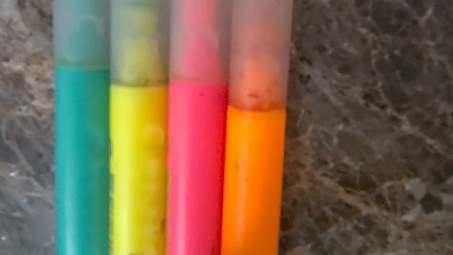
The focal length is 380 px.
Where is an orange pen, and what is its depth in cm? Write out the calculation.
Pixel: (254, 245)
Endpoints: (223, 192), (281, 195)
Span in the image = sqrt((281 - 223)^2 + (195 - 192)^2) = 58 px
True span ≈ 1.5 cm
Distance = focal length * true span / span in the image = 380 * 1.5 / 58 = 9.8 cm
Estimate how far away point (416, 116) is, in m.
0.101
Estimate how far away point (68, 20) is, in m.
0.095
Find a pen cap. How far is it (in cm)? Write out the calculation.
Pixel: (261, 89)
Endpoints: (232, 26), (290, 29)
Span in the image = sqrt((290 - 232)^2 + (29 - 26)^2) = 58 px
True span ≈ 1.4 cm
Distance = focal length * true span / span in the image = 380 * 1.4 / 58 = 9.2 cm
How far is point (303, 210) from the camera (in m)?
0.108
